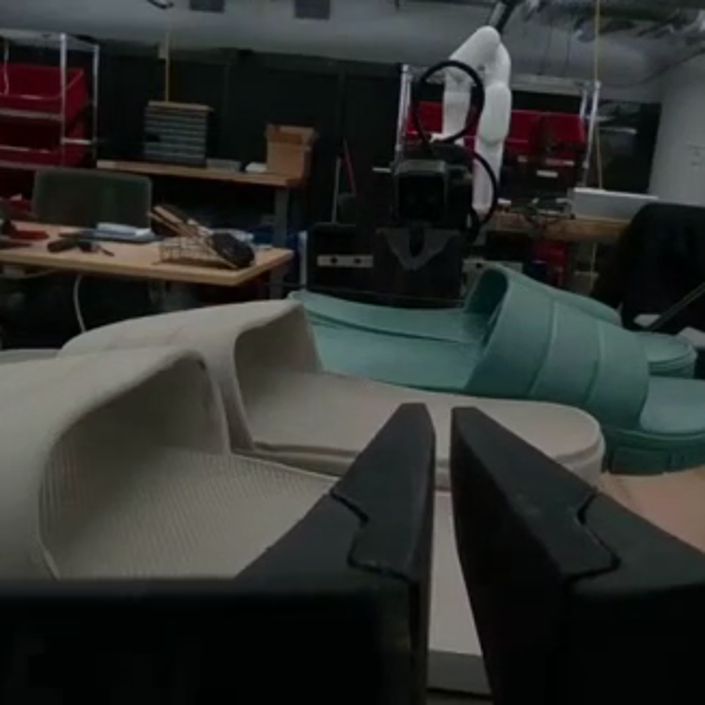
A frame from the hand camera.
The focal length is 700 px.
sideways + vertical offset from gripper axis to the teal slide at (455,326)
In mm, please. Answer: 41 millimetres to the right / 104 millimetres down
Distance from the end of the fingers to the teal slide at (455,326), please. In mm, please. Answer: ~354 millimetres
